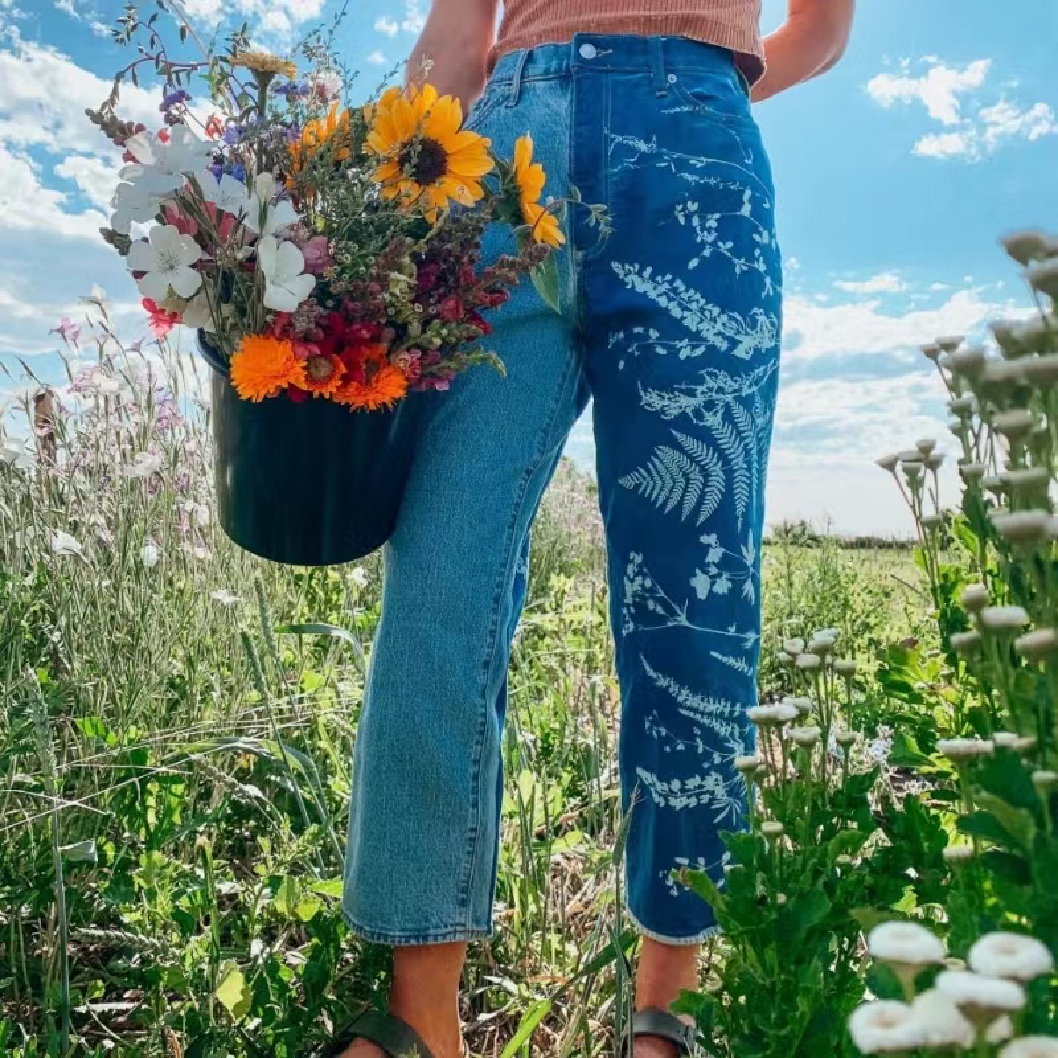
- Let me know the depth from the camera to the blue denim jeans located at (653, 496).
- 1.83 m.
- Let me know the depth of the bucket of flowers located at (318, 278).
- 1.62 m.
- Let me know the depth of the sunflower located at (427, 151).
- 1.62 m.
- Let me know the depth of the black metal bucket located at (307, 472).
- 1.70 m.
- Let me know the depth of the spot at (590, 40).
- 1.83 m.
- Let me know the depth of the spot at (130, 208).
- 1.58 m.
